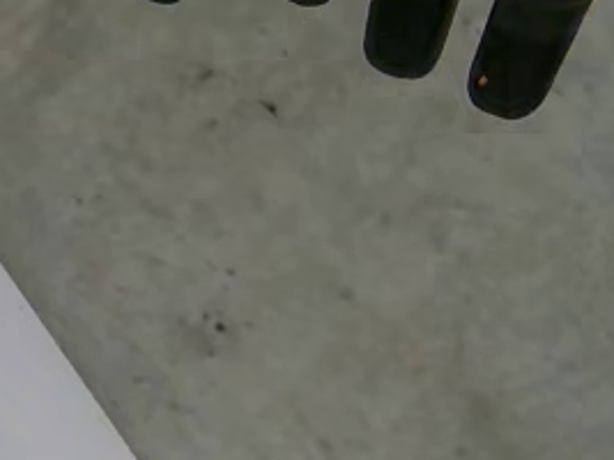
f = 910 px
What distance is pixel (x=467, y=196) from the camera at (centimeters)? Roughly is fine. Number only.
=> 48
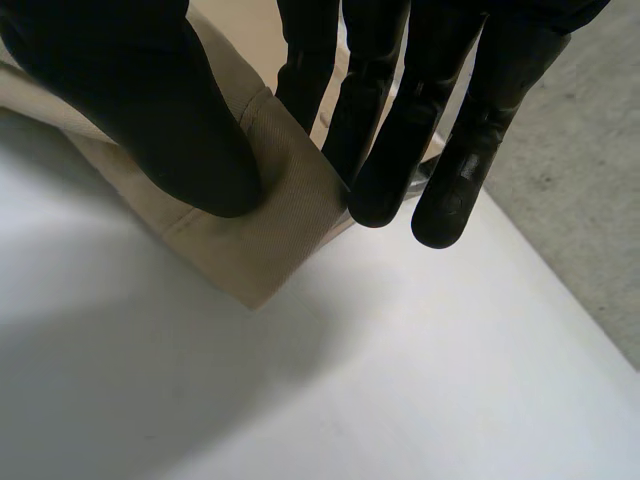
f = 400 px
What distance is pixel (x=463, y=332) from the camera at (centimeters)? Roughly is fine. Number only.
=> 39
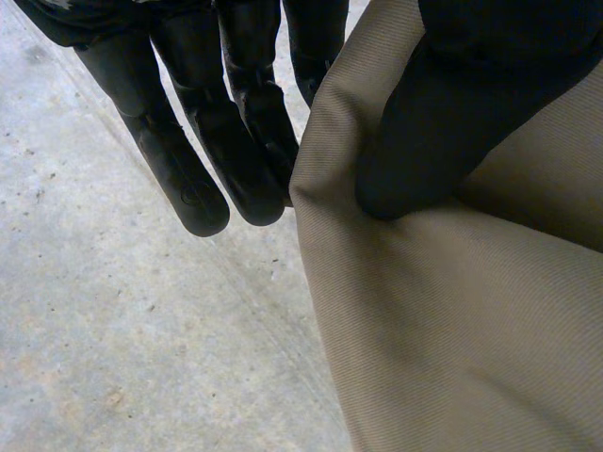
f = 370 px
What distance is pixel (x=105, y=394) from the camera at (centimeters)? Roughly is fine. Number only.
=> 55
